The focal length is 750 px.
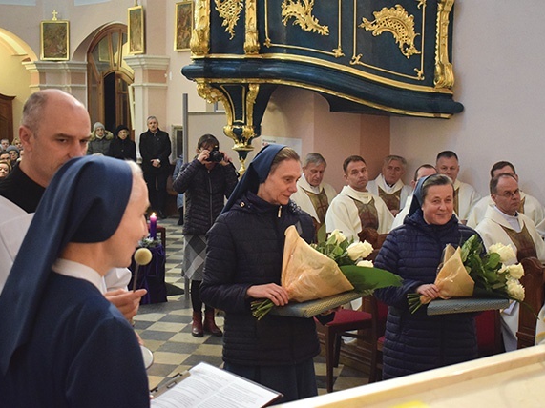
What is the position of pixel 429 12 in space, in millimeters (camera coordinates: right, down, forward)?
(1577, -1928, 7491)

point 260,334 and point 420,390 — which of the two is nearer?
point 420,390

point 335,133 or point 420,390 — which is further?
point 335,133

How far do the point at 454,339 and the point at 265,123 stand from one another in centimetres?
522

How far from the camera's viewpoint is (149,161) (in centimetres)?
1485

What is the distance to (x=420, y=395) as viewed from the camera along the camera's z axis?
7.12 feet

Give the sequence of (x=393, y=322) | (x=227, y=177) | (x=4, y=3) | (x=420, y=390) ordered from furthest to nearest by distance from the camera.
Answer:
(x=4, y=3)
(x=227, y=177)
(x=393, y=322)
(x=420, y=390)

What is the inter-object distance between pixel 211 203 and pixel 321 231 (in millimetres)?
3127

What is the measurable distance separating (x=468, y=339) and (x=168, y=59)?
13024mm

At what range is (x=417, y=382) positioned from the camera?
2.18 meters

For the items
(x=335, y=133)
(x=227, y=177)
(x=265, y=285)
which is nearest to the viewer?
(x=265, y=285)

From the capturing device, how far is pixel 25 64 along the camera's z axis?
20.0 m

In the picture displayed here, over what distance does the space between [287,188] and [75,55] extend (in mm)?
17074

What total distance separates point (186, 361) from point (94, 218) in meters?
4.39

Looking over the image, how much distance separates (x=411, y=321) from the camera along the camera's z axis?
378cm

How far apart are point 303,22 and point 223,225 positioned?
3.78 meters

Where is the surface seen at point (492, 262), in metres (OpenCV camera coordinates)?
(1.08, 0.29, 3.65)

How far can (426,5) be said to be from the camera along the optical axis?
7445mm

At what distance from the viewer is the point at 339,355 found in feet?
18.8

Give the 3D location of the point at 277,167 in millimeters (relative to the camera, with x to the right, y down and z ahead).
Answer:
(21, -164, 3330)

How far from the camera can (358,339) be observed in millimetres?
5618

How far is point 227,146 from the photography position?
26.9 ft

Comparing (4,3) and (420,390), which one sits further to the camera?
(4,3)
